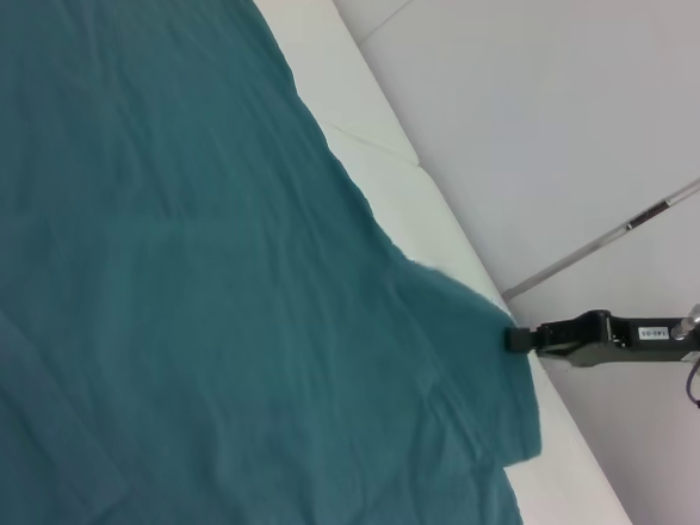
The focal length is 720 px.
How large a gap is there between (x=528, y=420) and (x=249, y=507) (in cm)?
41.0

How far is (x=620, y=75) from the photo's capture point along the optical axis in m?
0.782

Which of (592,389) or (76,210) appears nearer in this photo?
(76,210)

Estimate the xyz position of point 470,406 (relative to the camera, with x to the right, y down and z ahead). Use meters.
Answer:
(0.090, 0.107, 0.546)

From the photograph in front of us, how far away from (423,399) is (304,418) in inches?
5.40

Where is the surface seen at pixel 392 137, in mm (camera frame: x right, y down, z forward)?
(49, -143, 832)

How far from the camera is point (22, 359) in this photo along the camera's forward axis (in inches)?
9.72

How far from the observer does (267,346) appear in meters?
0.377

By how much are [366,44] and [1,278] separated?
29.37 inches

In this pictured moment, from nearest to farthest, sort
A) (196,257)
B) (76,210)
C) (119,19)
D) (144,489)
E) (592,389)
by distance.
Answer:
(144,489), (76,210), (196,257), (119,19), (592,389)

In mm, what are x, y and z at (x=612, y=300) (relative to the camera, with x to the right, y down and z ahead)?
(279, 40, 789)

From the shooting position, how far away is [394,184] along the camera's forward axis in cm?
73.6

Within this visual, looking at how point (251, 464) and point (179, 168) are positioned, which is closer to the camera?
point (251, 464)

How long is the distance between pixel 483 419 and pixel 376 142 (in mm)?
333

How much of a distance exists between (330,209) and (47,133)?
0.811ft

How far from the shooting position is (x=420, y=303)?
581 mm

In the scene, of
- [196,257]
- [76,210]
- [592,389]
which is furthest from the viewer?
[592,389]

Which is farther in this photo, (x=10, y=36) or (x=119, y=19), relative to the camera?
(x=119, y=19)

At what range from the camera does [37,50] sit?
1.164 feet

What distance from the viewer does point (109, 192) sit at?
1.107ft

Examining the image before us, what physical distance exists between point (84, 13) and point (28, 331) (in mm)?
229

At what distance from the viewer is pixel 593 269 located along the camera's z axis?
0.799 meters

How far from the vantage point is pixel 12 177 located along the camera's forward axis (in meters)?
0.292
